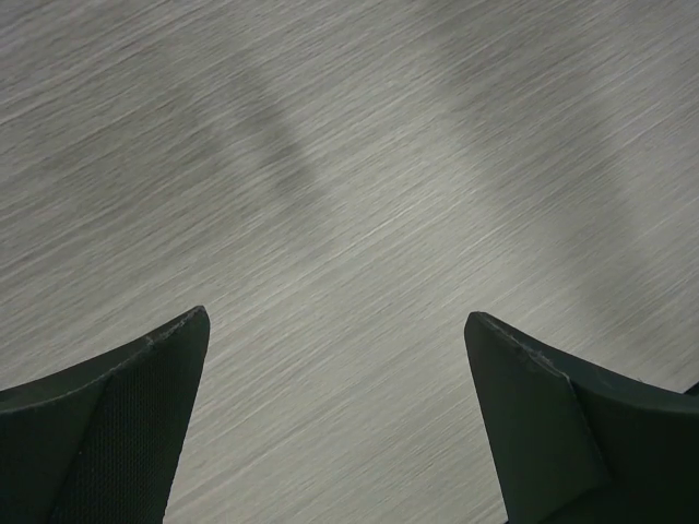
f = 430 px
the spot at [308, 453] camera depth - 33 cm
camera depth of the spot at [236, 435] - 30 cm
nearer item, the spot at [15, 146] vs the spot at [519, 304] - the spot at [15, 146]
camera-to-spot at [7, 286] distance - 24 cm
closest between the spot at [261, 188] and the spot at [667, 485] - the spot at [667, 485]
true distance the spot at [308, 453] to the spot at [519, 304] - 20 cm
